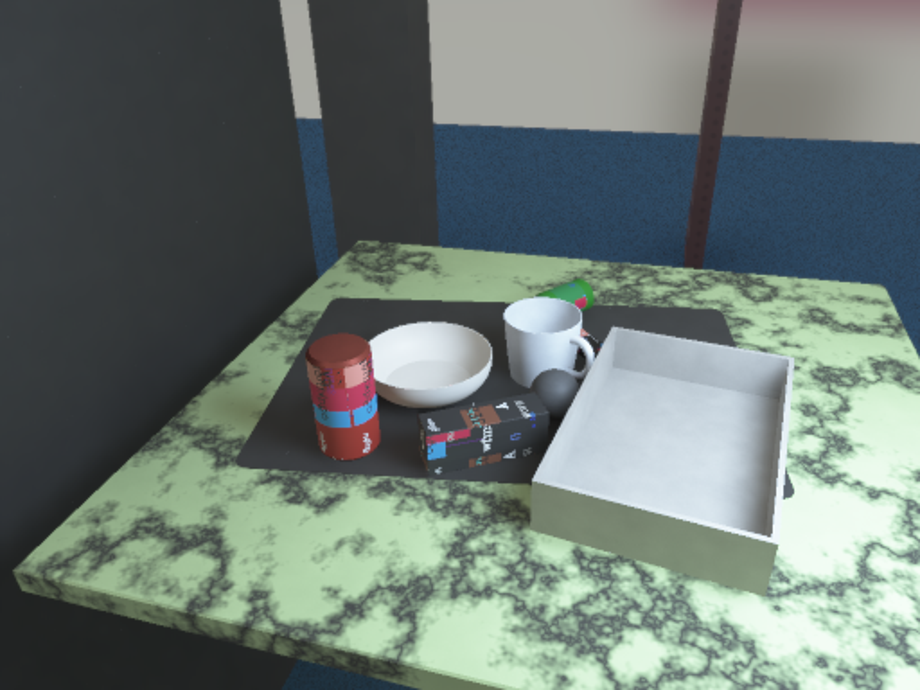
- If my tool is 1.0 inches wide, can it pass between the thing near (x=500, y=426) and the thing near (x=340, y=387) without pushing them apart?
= yes
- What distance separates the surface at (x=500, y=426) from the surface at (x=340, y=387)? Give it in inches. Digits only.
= 6.5
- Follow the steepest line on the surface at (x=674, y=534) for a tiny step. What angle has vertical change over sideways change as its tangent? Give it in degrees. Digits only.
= 90
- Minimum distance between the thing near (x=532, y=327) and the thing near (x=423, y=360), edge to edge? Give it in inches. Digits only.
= 0.8
